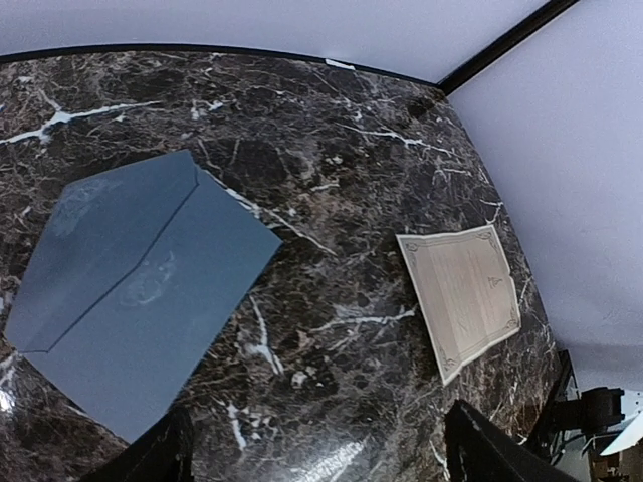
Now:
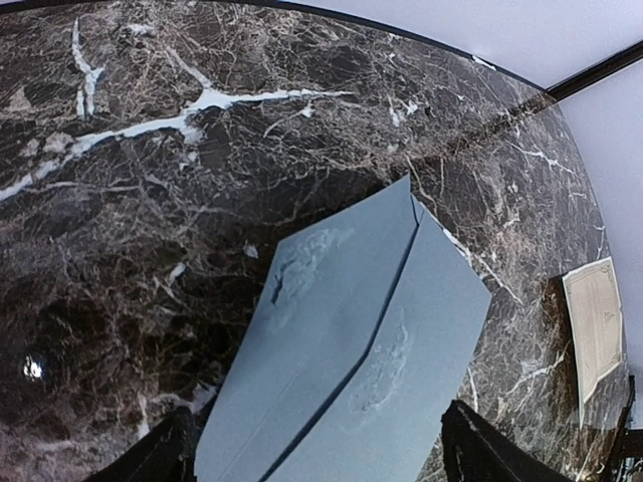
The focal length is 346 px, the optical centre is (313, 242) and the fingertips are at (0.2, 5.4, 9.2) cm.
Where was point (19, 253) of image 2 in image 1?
out of view
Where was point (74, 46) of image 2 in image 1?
out of view
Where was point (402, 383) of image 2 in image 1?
[165, 290]
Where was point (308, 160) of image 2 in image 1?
[114, 147]
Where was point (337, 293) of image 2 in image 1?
[112, 220]
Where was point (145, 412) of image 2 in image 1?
out of view
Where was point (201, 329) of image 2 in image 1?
[34, 241]
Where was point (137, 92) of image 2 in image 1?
[19, 118]
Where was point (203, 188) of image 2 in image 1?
[46, 167]
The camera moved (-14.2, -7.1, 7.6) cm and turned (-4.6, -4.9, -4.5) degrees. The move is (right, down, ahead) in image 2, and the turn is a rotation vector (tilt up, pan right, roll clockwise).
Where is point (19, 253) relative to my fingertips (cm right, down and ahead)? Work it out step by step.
In image 1: out of view, so can't triangulate
Depth by eye ≈ 10.7 cm
Right of the camera ≈ -12.2 cm
Down from the camera ≈ 0.5 cm
From the fingertips = (right, down, depth) - fingertips = (-12.2, 0.5, 10.7) - (0.2, 5.4, 9.2) = (-12.4, -4.9, 1.5) cm
Is that point where the fingertips would close? no
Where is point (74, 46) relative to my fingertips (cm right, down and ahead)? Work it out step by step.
In image 1: out of view, so can't triangulate
Depth by eye ≈ 13.5 cm
Right of the camera ≈ -12.9 cm
Down from the camera ≈ -10.6 cm
From the fingertips = (right, down, depth) - fingertips = (-12.9, -10.6, 13.5) - (0.2, 5.4, 9.2) = (-13.1, -16.0, 4.3) cm
Is that point where the fingertips would close? no
